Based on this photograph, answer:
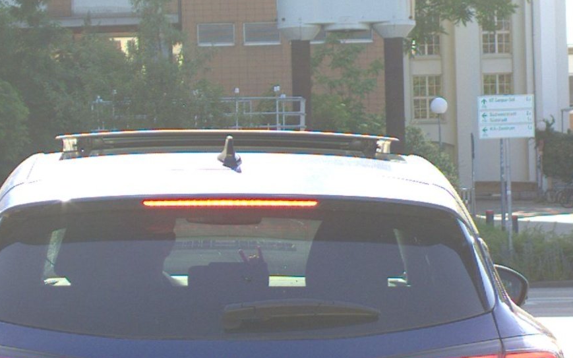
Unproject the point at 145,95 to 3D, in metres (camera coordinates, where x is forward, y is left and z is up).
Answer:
(42.31, 2.64, 1.54)

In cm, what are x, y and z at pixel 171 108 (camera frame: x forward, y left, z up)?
(4114, 210, 128)

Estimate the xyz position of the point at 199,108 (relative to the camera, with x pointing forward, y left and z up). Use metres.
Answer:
(41.22, 1.58, 1.28)

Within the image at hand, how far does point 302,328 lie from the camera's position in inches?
195

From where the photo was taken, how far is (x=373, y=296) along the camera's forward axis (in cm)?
502

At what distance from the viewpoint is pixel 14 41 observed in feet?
207

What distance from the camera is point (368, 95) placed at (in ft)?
219

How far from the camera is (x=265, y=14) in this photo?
79558mm

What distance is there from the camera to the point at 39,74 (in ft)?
202

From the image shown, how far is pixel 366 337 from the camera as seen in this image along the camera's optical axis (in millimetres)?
4947

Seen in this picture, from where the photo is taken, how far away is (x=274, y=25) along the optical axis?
7969 cm

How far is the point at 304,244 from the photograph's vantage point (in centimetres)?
504

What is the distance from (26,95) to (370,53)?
16.7 metres

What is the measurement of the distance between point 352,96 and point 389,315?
193 feet
